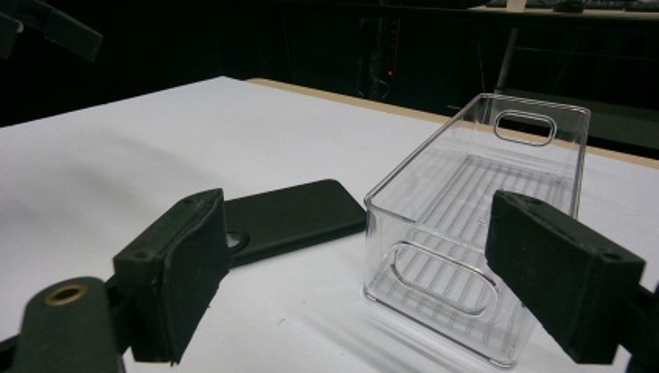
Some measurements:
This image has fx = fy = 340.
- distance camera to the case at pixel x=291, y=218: 27.7 cm.
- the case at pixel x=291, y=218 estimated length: 10.5 cm.
